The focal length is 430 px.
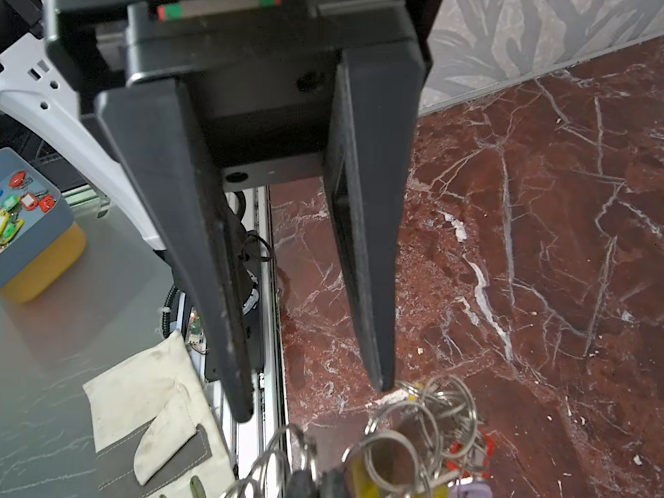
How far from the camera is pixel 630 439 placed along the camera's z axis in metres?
0.370

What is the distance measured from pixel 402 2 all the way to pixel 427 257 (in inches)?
16.68

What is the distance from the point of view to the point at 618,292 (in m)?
0.443

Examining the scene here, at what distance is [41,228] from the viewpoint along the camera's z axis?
0.585m

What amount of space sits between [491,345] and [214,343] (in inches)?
15.54

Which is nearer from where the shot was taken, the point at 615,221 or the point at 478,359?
the point at 478,359

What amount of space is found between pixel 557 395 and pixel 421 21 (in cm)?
38.1

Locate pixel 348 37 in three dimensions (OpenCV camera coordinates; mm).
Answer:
(4, -48, 105)

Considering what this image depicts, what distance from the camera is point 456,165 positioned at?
23.48 inches

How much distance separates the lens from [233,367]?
0.338ft

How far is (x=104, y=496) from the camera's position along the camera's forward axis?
0.436m

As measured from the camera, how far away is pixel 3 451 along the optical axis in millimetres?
502

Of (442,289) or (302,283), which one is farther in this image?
(302,283)

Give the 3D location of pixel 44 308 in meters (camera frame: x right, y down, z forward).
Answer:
(-0.432, 0.084, 0.627)

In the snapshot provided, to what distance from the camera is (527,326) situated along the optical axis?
0.444m

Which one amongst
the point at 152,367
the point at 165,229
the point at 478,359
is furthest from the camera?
the point at 152,367

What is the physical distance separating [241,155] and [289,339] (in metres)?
0.382

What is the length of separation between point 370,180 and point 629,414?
0.395 meters

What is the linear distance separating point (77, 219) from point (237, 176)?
719 mm

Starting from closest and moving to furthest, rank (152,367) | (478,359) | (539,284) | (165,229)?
1. (165,229)
2. (478,359)
3. (539,284)
4. (152,367)

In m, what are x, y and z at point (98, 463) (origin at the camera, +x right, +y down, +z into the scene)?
(-0.255, 0.218, 0.460)

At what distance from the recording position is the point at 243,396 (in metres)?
0.104

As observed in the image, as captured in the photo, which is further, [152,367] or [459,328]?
[152,367]
